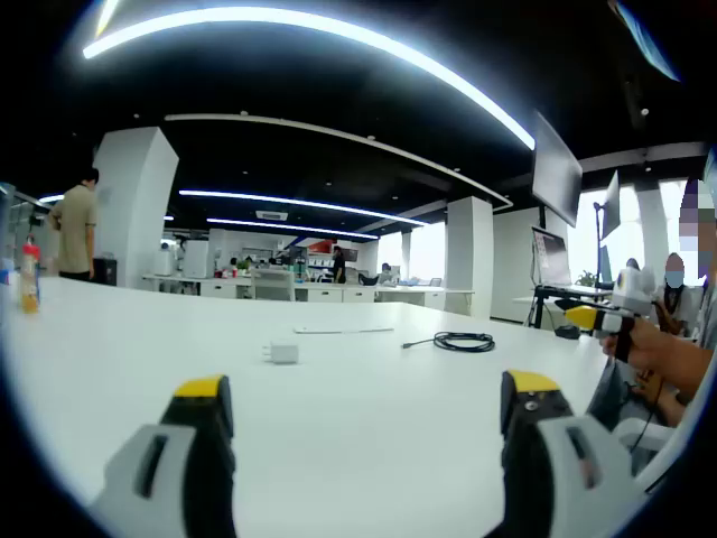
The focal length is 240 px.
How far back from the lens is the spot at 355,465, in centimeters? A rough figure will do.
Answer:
14 cm
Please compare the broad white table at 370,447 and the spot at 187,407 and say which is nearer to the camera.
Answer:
the spot at 187,407
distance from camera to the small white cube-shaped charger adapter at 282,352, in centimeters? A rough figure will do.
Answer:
37 cm
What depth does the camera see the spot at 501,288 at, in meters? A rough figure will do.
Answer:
4.85 m
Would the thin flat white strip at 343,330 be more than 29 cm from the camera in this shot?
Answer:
yes
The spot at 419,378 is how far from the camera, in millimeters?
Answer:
342 mm
